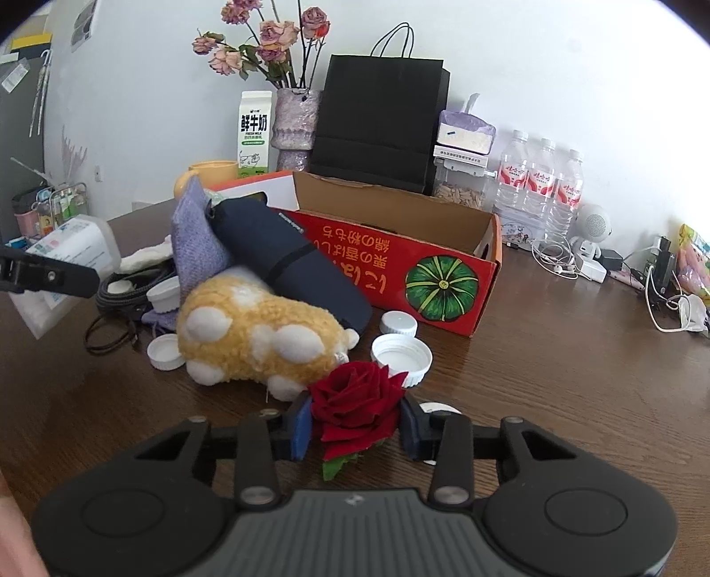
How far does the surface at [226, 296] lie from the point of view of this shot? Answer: 16.9 centimetres
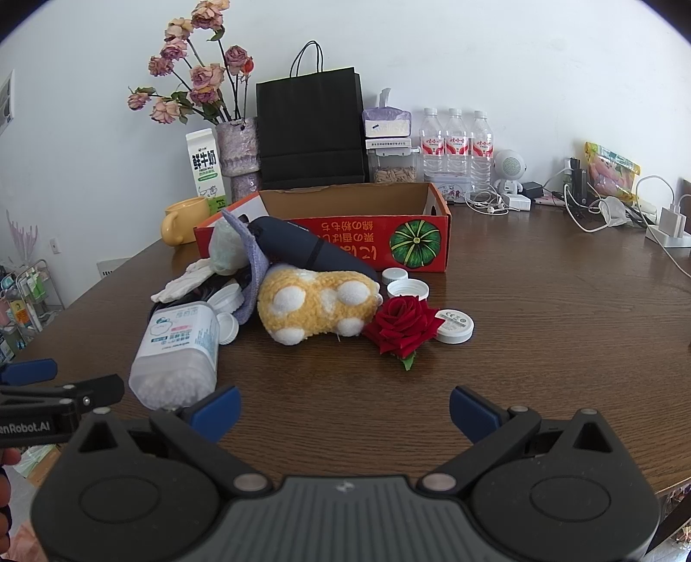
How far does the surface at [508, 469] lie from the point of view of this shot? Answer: 5.5 centimetres
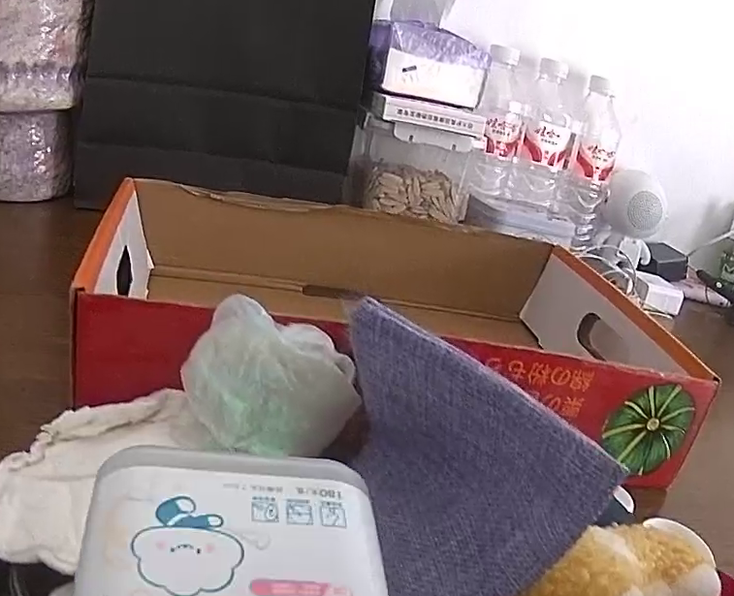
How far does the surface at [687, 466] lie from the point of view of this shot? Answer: 42.2 centimetres
